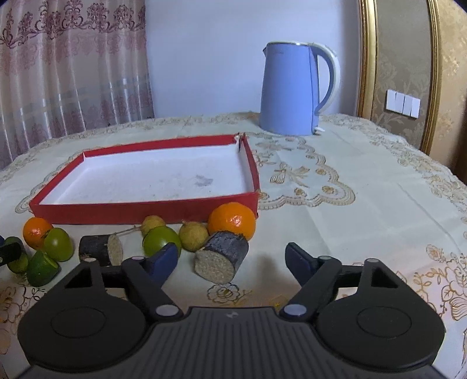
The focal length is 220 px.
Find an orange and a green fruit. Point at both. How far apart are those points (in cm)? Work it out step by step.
Orange: pixel (234, 217), depth ≈ 18.5 cm
Green fruit: pixel (159, 236), depth ≈ 17.8 cm
Offset in the image plane ≈ 6.6 cm
Depth offset = 18.5 - 17.8 = 0.7 cm
Straight-line distance = √(offset in the image plane² + depth offset²) = √(6.6² + 0.7²) = 6.6 cm
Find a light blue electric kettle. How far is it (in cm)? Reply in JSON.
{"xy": [291, 105], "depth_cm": 45.9}
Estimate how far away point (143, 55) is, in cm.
111.1
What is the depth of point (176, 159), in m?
0.369
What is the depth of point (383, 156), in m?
0.394
